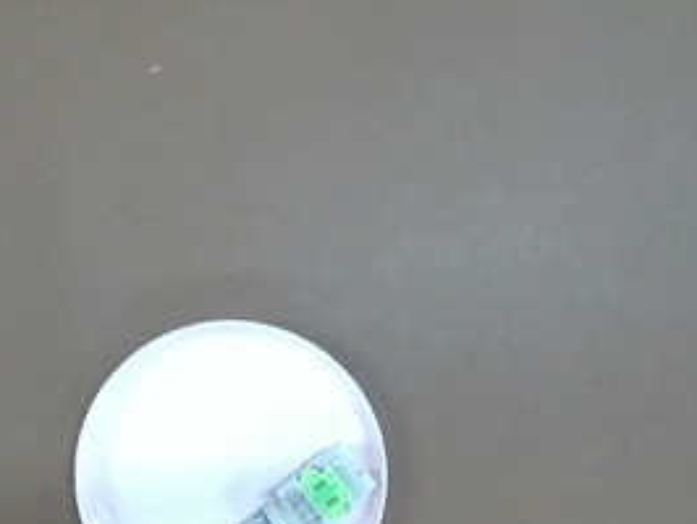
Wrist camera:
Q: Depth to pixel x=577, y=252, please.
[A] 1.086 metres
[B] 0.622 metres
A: [B] 0.622 metres
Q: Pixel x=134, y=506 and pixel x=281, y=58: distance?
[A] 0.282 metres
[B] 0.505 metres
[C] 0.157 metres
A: [A] 0.282 metres
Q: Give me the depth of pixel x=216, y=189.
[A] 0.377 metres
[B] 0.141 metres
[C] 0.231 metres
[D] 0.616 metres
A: [D] 0.616 metres
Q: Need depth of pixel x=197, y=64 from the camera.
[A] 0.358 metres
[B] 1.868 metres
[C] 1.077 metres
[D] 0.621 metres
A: [D] 0.621 metres
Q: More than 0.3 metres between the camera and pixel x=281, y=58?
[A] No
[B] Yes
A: [B] Yes
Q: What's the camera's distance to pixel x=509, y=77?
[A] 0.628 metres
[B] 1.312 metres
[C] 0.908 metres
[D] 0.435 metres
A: [A] 0.628 metres
